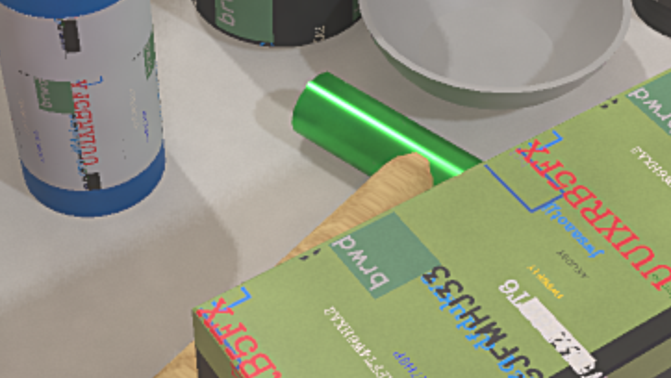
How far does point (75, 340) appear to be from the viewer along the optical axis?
0.515 m

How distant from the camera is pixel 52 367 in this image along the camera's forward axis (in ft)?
1.663

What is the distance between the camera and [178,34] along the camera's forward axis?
2.033 feet

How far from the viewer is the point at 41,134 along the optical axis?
522 millimetres

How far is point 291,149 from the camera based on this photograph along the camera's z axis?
1.893ft

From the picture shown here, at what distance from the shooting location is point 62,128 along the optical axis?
0.517m
